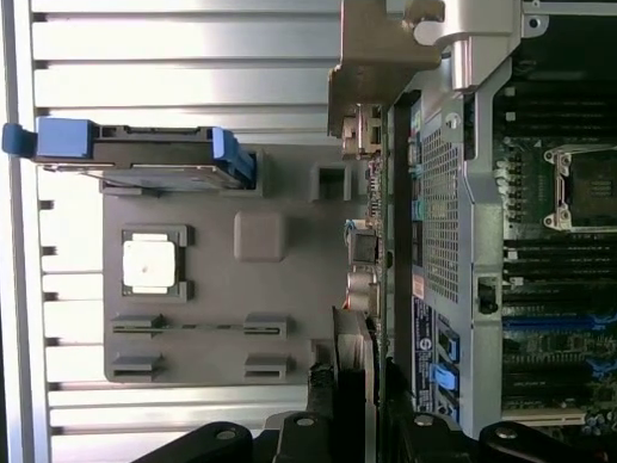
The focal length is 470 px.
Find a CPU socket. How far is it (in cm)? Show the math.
Position in the image: (600, 180)
Endpoints: (597, 147), (597, 232)
Span in the image = 232 - 147 = 85 px
Physical span ~ 7.3 cm
Distance from the camera = focal length * physical span / span in the image = 470 * 7.3 / 85 = 40.4 cm
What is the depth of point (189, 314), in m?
0.404
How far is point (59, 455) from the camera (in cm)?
41.1
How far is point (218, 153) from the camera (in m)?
0.245
